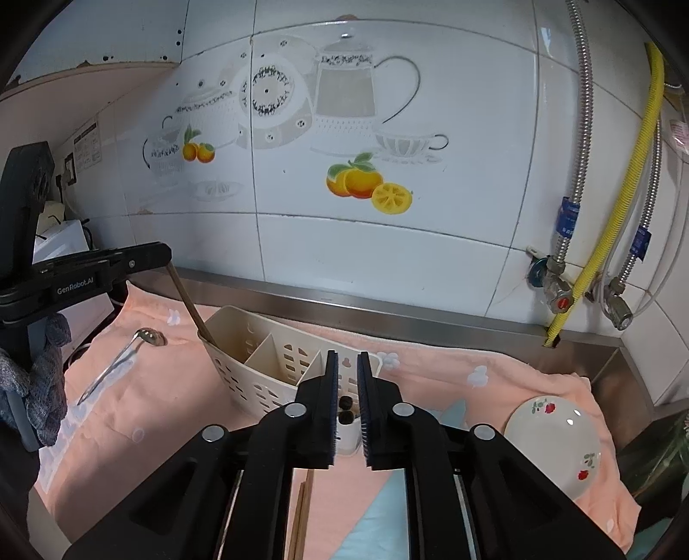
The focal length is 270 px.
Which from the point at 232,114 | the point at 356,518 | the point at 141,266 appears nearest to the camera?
the point at 141,266

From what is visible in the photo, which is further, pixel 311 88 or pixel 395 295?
pixel 395 295

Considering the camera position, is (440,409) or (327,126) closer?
(327,126)

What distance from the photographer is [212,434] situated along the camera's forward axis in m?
0.062

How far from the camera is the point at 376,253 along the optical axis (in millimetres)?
328

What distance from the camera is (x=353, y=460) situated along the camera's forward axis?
0.930 feet

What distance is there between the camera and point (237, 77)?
0.739 feet

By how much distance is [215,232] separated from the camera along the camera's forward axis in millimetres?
366

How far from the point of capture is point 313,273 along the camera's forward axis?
1.202 ft

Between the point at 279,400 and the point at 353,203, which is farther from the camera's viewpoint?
the point at 353,203

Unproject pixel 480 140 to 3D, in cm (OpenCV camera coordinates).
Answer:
(14.4, -16.1, 21.8)

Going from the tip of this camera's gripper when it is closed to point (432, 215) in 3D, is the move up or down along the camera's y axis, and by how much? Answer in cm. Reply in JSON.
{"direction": "up", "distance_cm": 12.5}

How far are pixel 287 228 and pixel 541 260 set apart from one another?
32.9cm

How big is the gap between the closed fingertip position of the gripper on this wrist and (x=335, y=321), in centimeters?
24.2

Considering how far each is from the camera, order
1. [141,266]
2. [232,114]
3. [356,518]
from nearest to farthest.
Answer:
[141,266], [356,518], [232,114]

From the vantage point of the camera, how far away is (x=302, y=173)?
0.947 feet

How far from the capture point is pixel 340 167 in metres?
0.275

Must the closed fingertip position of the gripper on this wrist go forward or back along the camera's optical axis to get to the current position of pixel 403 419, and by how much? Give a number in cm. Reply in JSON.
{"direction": "back", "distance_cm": 5.7}

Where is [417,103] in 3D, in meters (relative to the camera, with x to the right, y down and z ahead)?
(0.076, -0.195, 0.215)

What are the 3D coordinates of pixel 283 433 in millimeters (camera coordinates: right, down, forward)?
(-17, 40, 67)

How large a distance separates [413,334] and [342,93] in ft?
1.024

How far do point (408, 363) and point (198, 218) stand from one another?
0.388 m

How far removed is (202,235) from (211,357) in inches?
8.25

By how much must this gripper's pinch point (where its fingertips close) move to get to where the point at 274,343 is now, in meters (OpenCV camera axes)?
(-0.082, 0.023, 0.169)

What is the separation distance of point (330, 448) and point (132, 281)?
2.026ft

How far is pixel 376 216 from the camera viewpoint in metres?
0.300

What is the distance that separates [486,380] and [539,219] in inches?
9.71
